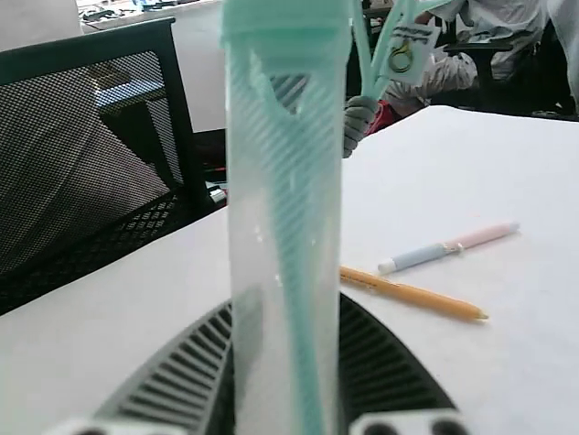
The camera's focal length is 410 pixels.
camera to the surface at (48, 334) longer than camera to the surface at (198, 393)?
yes
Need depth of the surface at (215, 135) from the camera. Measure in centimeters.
Maybe 146 centimeters.
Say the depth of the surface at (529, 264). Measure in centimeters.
Close to 34 centimeters.
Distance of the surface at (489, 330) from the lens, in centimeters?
The surface at (489, 330) sits about 29 centimeters away.
